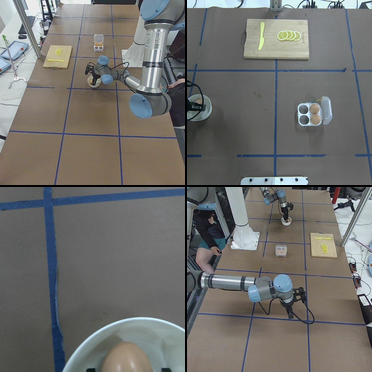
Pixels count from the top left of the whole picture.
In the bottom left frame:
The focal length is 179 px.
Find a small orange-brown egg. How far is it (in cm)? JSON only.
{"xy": [127, 358], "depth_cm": 14.6}
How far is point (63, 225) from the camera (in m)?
0.20
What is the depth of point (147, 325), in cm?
16.7
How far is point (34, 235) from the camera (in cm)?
19.5
